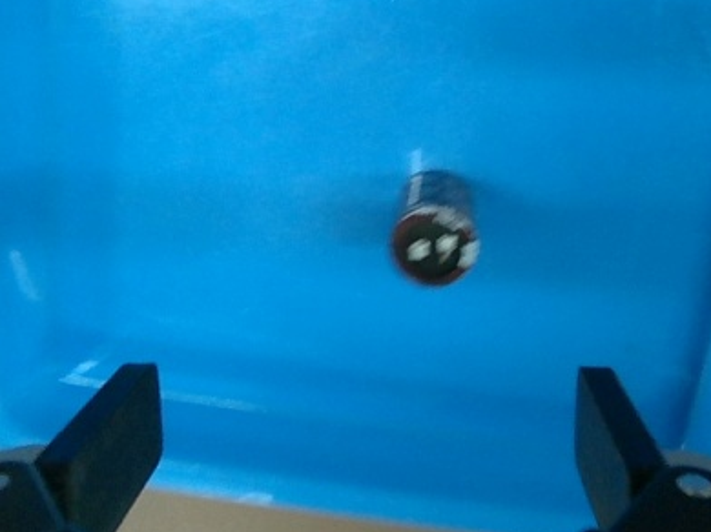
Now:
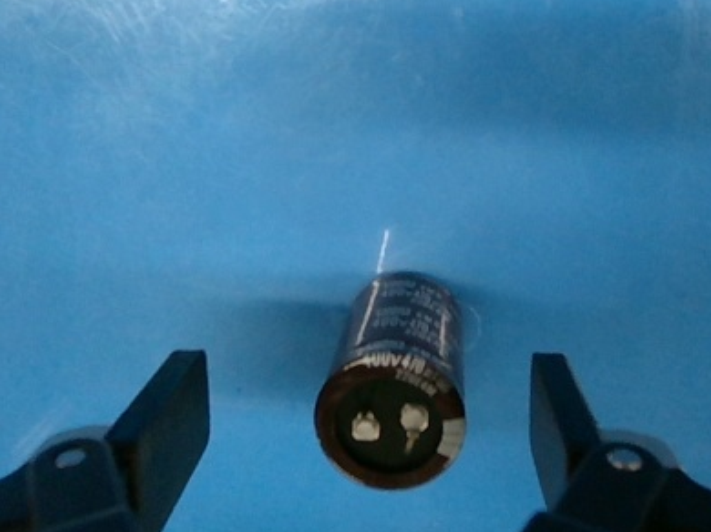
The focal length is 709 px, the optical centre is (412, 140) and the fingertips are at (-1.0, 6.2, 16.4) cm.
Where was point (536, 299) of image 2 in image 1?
[519, 185]
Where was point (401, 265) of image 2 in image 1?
[432, 166]
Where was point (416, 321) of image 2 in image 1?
[446, 192]
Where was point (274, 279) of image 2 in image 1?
[349, 178]
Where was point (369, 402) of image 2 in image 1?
[420, 235]
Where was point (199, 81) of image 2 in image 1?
[303, 49]
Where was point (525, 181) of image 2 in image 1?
[513, 108]
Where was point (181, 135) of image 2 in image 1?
[290, 84]
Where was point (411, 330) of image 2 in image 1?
[442, 197]
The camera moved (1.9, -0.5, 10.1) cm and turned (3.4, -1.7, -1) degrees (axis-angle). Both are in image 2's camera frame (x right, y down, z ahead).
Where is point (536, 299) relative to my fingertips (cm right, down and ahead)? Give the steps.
Match in image 1: (519, 185)
Lens distortion: small
With the camera's turn undone = (519, 185) rotated by (-3.4, 1.7, 1) degrees = (540, 230)
Parallax in y = 230 − 299 = -69 px
Pixels from centre = 230 − 140 = 90 px
Depth = (focal length × move down − pixels from centre × move ahead) / parallax = (709 × (-0.5) − 90 × 10.1) / (-69) = (-354.5 − 909) / (-69) = -1263.5 / (-69) = 18.3 cm
Right of the camera = (x − centre x) × depth / focal length = (536 − 412) × 18.3 / 709 = 3.2 cm
Down from the camera = (y − centre y) × depth / focal length = (299 − 140) × 18.3 / 709 = 4.1 cm
From the fingertips = (right, down, depth) − fingertips = (3.2, 4.1, 18.3) − (-1.0, 6.2, 16.4) = (4.2, -2.1, 1.9) cm
Between the fingers? no
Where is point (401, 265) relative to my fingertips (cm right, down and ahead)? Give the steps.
Match in image 1: (432, 166)
Lens distortion: small
With the camera's turn undone = (432, 166) rotated by (-3.4, 1.7, 1) degrees = (452, 209)
Parallax in y = 209 − 265 = -56 px
Pixels from centre = 209 − 140 = 69 px
Depth = (focal length × move down − pixels from centre × move ahead) / parallax = (709 × (-0.5) − 69 × 10.1) / (-56) = (-354.5 − 696.9) / (-56) = -1051.4 / (-56) = 18.8 cm
Right of the camera = (x − centre x) × depth / focal length = (401 − 412) × 18.8 / 709 = -0.3 cm
Down from the camera = (y − centre y) × depth / focal length = (265 − 140) × 18.8 / 709 = 3.3 cm
From the fingertips = (right, down, depth) − fingertips = (-0.3, 3.3, 18.8) − (-1.0, 6.2, 16.4) = (0.7, -2.9, 2.4) cm
Between the fingers? no
